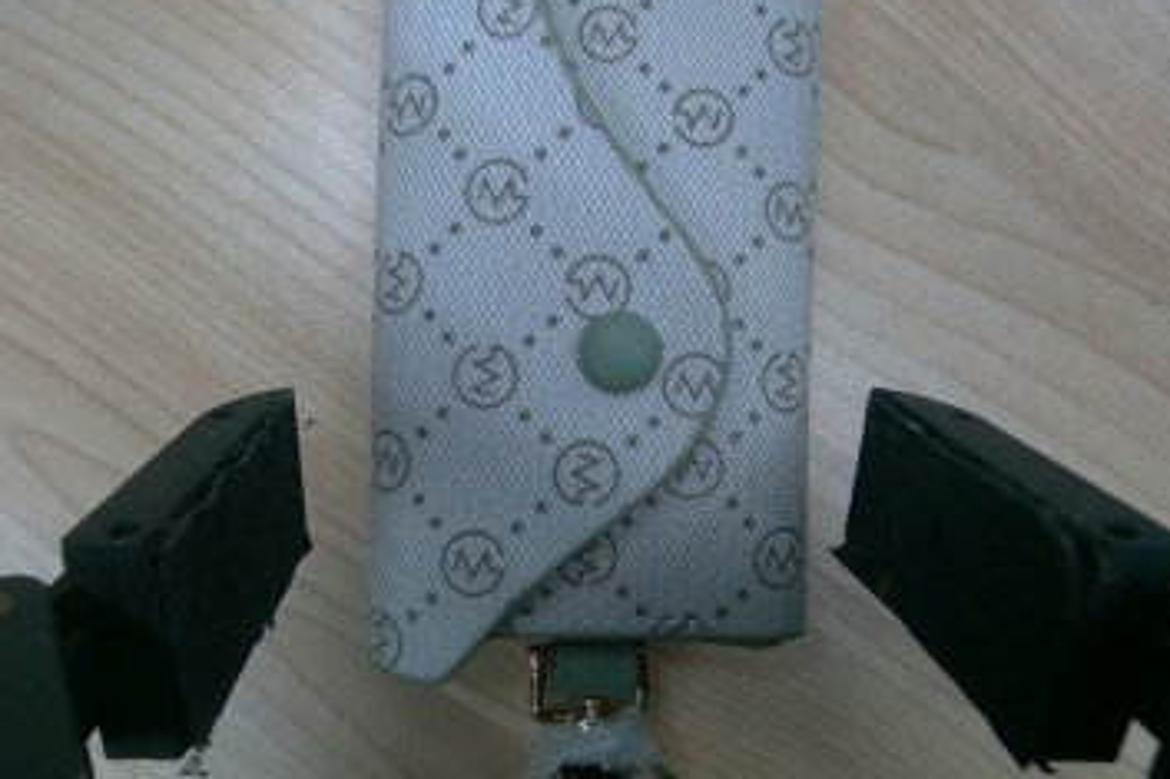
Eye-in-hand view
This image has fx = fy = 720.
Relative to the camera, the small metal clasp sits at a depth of 10.9 centimeters.
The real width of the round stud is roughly 1.1 centimeters.
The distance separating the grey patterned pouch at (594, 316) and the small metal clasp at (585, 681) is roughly 5.6 centimeters.
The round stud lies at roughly 9.2 centimeters from the camera.
